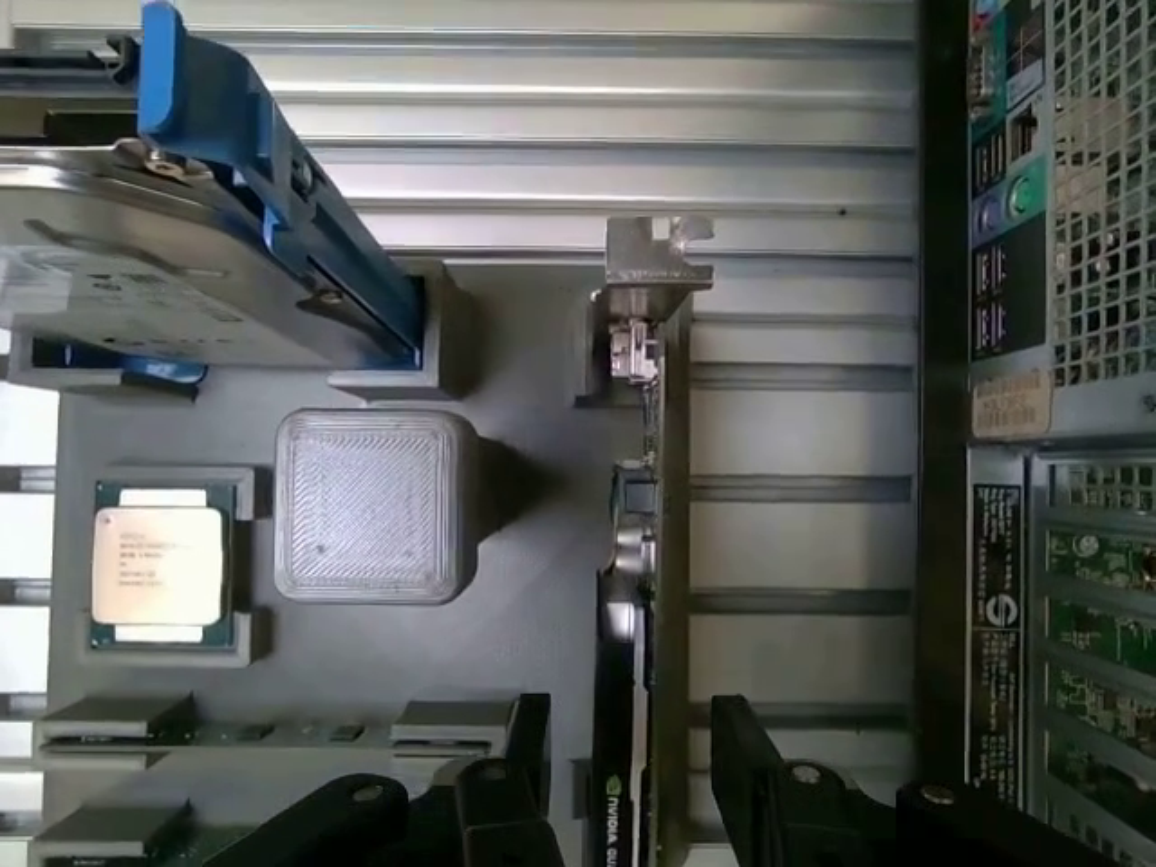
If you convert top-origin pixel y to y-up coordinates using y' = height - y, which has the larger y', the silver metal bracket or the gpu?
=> the silver metal bracket
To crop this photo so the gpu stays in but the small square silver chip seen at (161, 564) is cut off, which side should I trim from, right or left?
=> left
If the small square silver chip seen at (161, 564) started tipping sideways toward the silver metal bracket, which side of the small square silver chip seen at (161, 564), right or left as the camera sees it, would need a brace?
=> right
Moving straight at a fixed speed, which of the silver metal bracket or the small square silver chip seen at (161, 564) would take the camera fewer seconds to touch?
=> the silver metal bracket
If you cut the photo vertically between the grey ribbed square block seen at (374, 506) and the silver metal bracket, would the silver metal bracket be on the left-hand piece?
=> no
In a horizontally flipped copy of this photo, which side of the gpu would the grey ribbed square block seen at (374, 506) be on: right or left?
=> right
